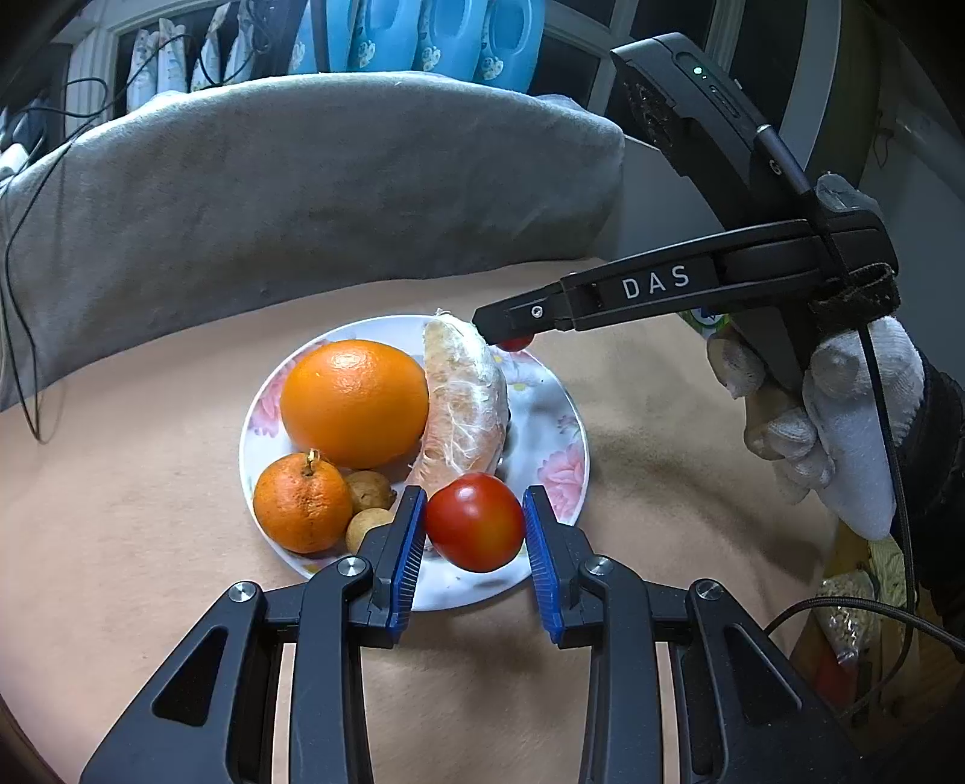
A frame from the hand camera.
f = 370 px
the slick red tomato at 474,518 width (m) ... 0.029
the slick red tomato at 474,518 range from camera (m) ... 0.105
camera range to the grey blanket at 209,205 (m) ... 0.185
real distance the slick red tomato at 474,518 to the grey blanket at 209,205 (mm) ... 267
